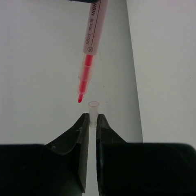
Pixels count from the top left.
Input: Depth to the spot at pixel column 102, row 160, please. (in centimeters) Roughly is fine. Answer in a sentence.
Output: The camera is separated from the spot at pixel column 102, row 160 by 4cm.
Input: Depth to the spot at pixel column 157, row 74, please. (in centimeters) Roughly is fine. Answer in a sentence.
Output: The camera is separated from the spot at pixel column 157, row 74 by 50cm.
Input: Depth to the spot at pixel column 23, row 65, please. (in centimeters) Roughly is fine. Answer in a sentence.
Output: The camera is separated from the spot at pixel column 23, row 65 by 71cm.
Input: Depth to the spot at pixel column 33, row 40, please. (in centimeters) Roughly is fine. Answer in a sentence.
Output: The camera is separated from the spot at pixel column 33, row 40 by 73cm.
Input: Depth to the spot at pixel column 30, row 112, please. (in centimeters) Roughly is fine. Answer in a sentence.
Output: The camera is separated from the spot at pixel column 30, row 112 by 68cm.
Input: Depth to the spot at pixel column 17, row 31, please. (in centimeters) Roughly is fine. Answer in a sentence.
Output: The camera is separated from the spot at pixel column 17, row 31 by 73cm.
